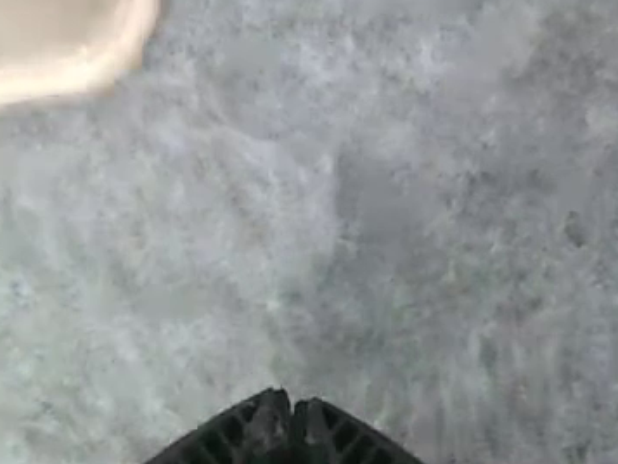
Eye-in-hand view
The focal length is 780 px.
- the spot at pixel (430, 212) camera depth: 0.135 m
- the spot at pixel (19, 0) camera depth: 0.124 m
- the spot at pixel (459, 338) camera depth: 0.132 m
- the spot at pixel (180, 109) camera depth: 0.146 m
- the spot at pixel (534, 21) camera depth: 0.135 m
